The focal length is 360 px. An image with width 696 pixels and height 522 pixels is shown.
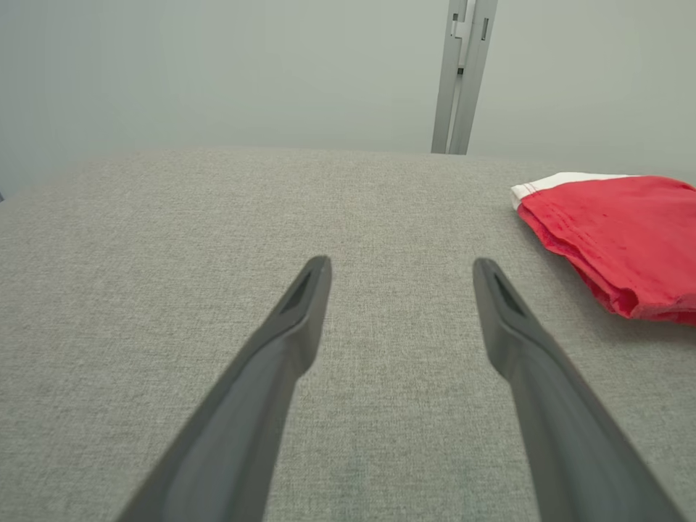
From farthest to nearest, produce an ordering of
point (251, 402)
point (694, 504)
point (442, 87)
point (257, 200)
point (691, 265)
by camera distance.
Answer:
point (442, 87) → point (257, 200) → point (691, 265) → point (694, 504) → point (251, 402)

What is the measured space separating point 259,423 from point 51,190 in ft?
1.404

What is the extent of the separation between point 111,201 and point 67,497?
25.5 centimetres

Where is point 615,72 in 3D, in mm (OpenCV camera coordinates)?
(521, -369, 606)

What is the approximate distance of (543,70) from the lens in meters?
0.617

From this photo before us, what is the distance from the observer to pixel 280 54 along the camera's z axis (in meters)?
0.650

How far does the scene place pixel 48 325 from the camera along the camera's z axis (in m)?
0.226

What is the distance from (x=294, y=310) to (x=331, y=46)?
0.683m

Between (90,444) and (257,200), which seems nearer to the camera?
(90,444)

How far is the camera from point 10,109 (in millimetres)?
746

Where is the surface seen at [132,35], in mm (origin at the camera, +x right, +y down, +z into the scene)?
(-385, -405, 648)

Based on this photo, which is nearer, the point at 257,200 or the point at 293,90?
the point at 257,200

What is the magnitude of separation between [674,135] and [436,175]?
0.714 m

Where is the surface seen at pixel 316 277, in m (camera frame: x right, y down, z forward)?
(-0.008, 0.004, 0.095)

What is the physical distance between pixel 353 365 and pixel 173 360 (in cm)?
9.8

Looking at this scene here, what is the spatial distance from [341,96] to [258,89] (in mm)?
159

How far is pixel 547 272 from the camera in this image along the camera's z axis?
0.796 feet

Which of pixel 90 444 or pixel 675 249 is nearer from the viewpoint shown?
pixel 90 444

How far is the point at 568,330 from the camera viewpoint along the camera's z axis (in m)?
0.205

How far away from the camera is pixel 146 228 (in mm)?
299

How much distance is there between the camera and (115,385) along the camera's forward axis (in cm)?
19.5

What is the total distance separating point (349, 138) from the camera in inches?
29.19

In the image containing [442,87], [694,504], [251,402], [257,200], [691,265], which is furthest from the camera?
[442,87]
